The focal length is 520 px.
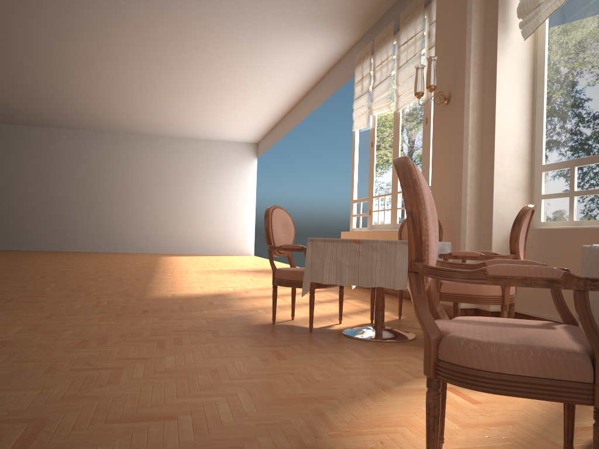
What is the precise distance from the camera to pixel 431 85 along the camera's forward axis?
4405 millimetres

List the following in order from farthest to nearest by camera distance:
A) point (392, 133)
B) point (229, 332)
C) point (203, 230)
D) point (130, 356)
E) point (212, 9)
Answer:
point (203, 230) → point (212, 9) → point (392, 133) → point (229, 332) → point (130, 356)

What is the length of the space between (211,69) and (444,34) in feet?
21.8

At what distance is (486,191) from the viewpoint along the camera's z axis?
4236 mm

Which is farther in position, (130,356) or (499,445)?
(130,356)

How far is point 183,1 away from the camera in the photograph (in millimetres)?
7406

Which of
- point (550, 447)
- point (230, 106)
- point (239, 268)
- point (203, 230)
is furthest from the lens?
point (203, 230)

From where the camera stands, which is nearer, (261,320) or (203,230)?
(261,320)

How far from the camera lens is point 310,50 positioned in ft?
30.1

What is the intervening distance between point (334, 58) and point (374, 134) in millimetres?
2688

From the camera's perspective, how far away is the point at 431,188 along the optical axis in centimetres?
482

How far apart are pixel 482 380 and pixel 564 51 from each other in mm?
3552

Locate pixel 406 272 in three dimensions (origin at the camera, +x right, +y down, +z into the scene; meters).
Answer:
(0.66, 0.26, 3.20)

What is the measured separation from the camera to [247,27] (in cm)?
825

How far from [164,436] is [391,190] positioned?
18.5 ft

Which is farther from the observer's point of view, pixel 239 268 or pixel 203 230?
pixel 203 230

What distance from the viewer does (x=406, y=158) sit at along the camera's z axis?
1492mm

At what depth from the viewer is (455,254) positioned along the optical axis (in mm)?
3189

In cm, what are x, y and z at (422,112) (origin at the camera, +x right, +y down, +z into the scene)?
(146, -140, 615)

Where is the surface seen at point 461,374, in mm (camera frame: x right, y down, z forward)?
(406, 361, 1303)

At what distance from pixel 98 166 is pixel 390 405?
16.8 metres

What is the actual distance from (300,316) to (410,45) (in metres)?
3.86

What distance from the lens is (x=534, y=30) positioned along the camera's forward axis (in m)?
3.97
